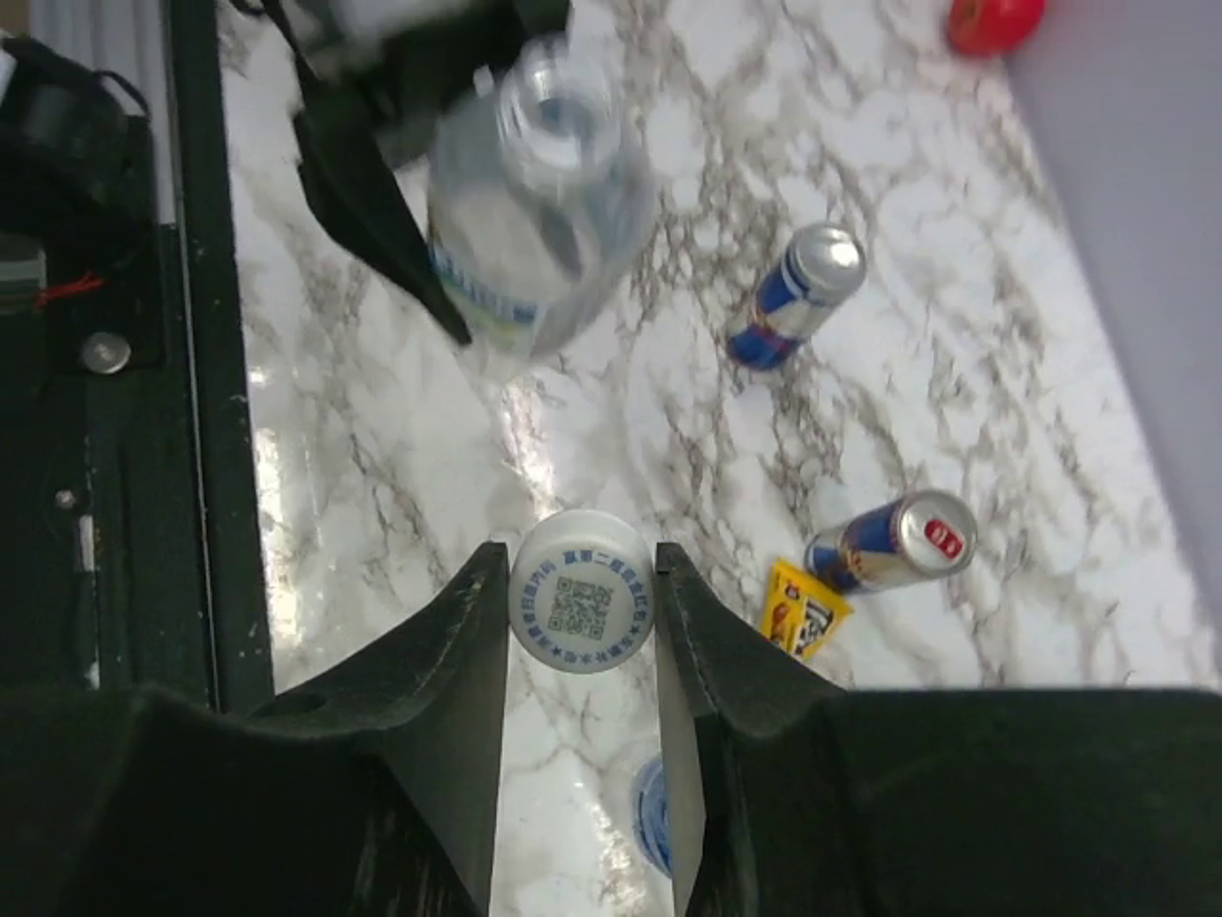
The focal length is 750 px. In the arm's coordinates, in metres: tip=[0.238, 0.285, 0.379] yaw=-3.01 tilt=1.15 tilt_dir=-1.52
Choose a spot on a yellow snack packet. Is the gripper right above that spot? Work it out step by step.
Yellow snack packet: at (804, 610)
Going straight down, the gripper lands at: (585, 561)
Error right in the image ~ 0.196 m
Error up in the image ~ 0.016 m (measured in the arm's xy plane; from this camera angle, the point appears below the landing spot)
Image right, in the arm's axes = (cos(yaw), sin(yaw)) = (cos(-3.01), sin(-3.01)) = (-0.991, -0.131)
Image up, in the arm's axes = (-sin(yaw), cos(yaw)) = (0.131, -0.991)
Move = error right * image right + error up * image up = 0.196 * (-0.991, -0.131) + 0.016 * (0.131, -0.991) = (-0.192, -0.042) m
New position = tip + move = (0.238, 0.285) + (-0.192, -0.042) = (0.046, 0.243) m
Distance to move = sqrt((-0.192)**2 + (-0.042)**2) = 0.197 m
Lined up (within 0.02 m)? 0.197 >= 0.02, so no
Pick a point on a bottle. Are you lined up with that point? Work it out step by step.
Bottle: at (541, 180)
Going straight down, the gripper lands at: (585, 561)
Error right in the image ~ -0.008 m
Error up in the image ~ 0.104 m
Image right, in the arm's axes = (cos(yaw), sin(yaw)) = (cos(-3.01), sin(-3.01)) = (-0.991, -0.131)
Image up, in the arm's axes = (-sin(yaw), cos(yaw)) = (0.131, -0.991)
Move = error right * image right + error up * image up = -0.008 * (-0.991, -0.131) + 0.104 * (0.131, -0.991) = (0.022, -0.102) m
New position = tip + move = (0.238, 0.285) + (0.022, -0.102) = (0.260, 0.183) m
Distance to move = sqrt(0.022**2 + (-0.102)**2) = 0.104 m
Lined up (within 0.02 m)? 0.104 >= 0.02, so no
